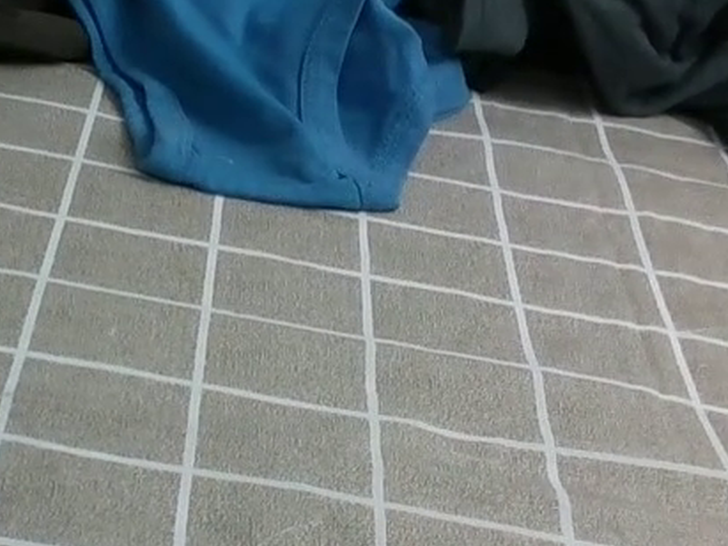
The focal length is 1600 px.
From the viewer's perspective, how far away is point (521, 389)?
0.47 meters

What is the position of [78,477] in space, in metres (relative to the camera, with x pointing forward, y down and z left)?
(0.386, 0.050, 0.069)

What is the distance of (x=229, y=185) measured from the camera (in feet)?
1.75

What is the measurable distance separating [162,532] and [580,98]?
35.0 cm

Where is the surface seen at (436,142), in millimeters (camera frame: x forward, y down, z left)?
(606, -48, -26)

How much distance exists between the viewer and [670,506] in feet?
1.43

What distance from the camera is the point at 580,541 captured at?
1.355ft

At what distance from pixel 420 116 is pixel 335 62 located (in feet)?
0.12

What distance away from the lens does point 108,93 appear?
581mm

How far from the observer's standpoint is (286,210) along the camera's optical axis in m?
0.54

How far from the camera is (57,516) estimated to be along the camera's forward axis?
0.37m

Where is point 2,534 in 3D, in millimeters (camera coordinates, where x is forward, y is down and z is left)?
(360, 60, 82)

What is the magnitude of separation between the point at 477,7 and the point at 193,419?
254 mm

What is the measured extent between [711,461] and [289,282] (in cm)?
13.2

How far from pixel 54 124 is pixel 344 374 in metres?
0.16

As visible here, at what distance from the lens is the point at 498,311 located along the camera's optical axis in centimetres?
50.8

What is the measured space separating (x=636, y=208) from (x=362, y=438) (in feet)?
0.65

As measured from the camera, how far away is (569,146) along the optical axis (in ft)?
2.06
